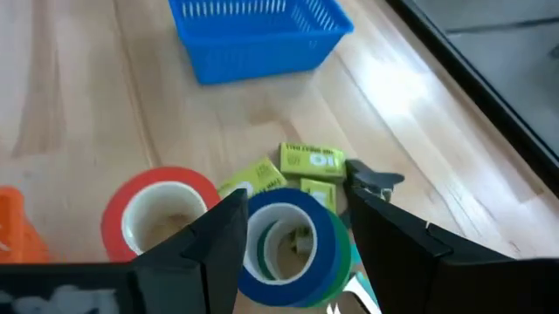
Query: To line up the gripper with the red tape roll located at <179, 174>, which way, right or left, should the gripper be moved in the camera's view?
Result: left
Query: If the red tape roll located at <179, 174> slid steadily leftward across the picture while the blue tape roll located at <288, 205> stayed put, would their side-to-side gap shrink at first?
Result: no
